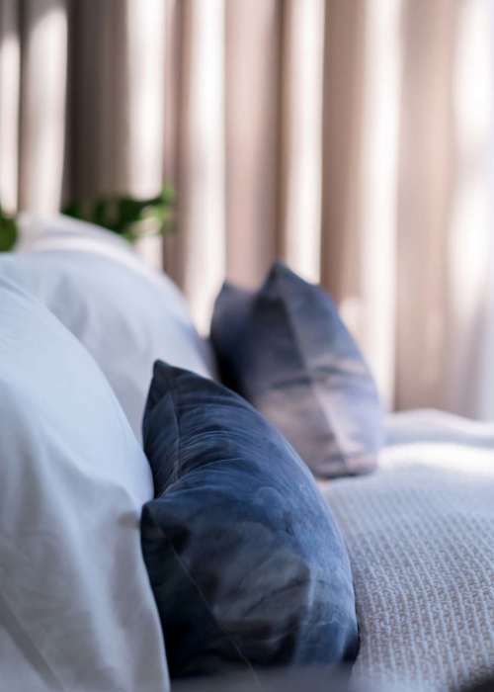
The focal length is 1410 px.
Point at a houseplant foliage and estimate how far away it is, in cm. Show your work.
Position in the image: (127, 214)
Edges: (62, 213), (172, 214)
Size in pixels = √((172 − 62)² + (214 − 213)²) = 110 px
True size ≈ 31.5 cm
Depth = focal length × true size ÷ size in pixels = 1410 × 31.5 ÷ 110 = 403.8 cm
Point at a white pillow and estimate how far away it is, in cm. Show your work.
Position in the image: (109, 304)
Edges: (22, 219), (211, 376)
Size in pixels = √((211 − 22)² + (376 − 219)²) = 246 px
True size ≈ 46.8 cm
Depth = focal length × true size ÷ size in pixels = 1410 × 46.8 ÷ 246 = 268.2 cm
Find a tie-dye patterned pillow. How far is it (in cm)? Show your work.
Position in the image: (239, 537)
Edges: (174, 368), (287, 664)
Size in pixels = √((287 − 174)² + (664 − 368)²) = 317 px
True size ≈ 40.6 cm
Depth = focal length × true size ÷ size in pixels = 1410 × 40.6 ÷ 317 = 180.6 cm
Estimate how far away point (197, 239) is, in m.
4.264
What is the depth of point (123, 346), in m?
2.599
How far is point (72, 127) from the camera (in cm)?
442.6
